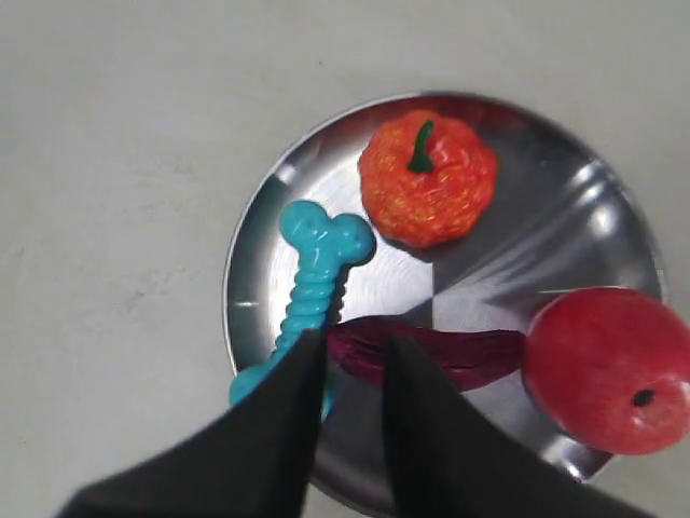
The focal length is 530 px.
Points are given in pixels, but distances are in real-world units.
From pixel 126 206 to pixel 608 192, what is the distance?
0.318 m

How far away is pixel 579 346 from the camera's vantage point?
0.871ft

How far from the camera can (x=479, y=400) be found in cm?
33.3

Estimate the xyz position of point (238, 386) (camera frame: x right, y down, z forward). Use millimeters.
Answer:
(-61, 88, 310)

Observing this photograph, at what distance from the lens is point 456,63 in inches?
14.55

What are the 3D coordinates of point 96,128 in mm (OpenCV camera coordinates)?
(-176, -76, 381)

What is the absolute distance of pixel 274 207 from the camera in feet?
1.140

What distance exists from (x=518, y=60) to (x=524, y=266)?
0.142 m

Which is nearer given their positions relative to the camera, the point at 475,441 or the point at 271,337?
the point at 475,441

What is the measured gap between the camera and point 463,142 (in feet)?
1.012

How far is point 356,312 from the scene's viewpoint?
1.126 ft

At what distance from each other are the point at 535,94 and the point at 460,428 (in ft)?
1.078

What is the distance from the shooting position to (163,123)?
0.377m

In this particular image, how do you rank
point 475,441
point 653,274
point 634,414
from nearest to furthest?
point 475,441 < point 634,414 < point 653,274

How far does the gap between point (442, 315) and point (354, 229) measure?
0.262ft

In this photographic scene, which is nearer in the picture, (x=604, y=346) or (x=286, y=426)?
(x=286, y=426)

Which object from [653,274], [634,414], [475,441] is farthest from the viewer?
[653,274]

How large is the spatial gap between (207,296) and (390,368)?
269mm

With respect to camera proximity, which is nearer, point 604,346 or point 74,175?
point 604,346

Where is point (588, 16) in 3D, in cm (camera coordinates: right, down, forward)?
(16.9, -15.1, 37.0)

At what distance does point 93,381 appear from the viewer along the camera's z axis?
0.352 meters

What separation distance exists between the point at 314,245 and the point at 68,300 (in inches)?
6.90

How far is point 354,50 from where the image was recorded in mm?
377
